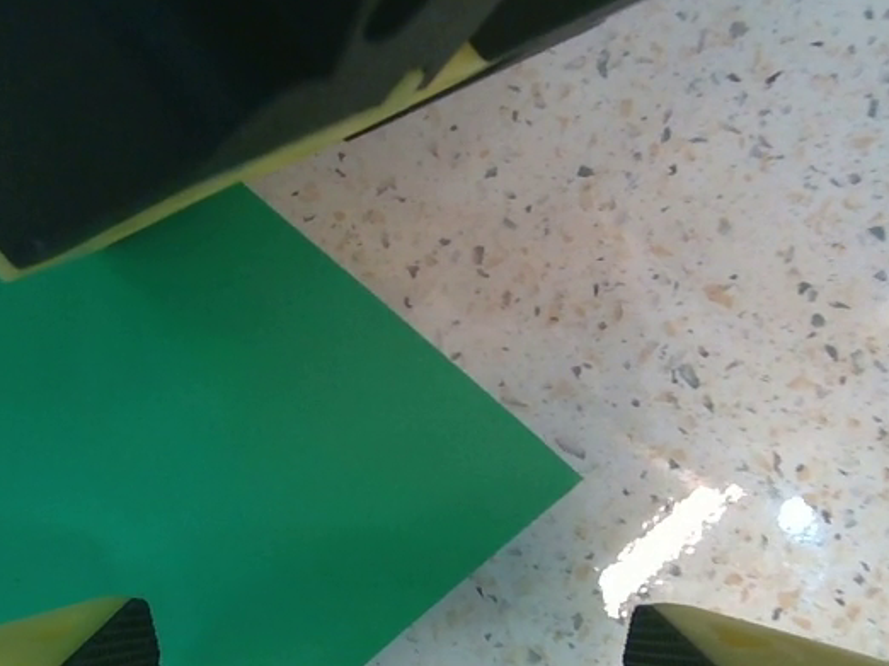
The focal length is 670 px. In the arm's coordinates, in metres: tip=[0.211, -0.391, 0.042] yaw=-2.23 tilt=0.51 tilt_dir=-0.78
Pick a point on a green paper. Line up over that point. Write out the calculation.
Green paper: pixel (183, 419)
Going straight down, the gripper lands at: (381, 577)
Gap right in the picture ~ -0.037 m
Gap up in the picture ~ 0.030 m
Picture right, in the arm's axes = (cos(yaw), sin(yaw)) = (cos(-2.23), sin(-2.23)) = (-0.612, -0.790)
Picture up, in the arm's axes = (-sin(yaw), cos(yaw)) = (0.790, -0.612)
Move = gap right * picture right + gap up * picture up = -0.037 * (-0.612, -0.790) + 0.030 * (0.790, -0.612) = (0.046, 0.011) m
New position = tip + move = (0.211, -0.391) + (0.046, 0.011) = (0.257, -0.380) m
Distance to move = sqrt(0.046**2 + 0.011**2) = 0.047 m
Lined up already (within 0.02 m)? 0.047 >= 0.02, so no
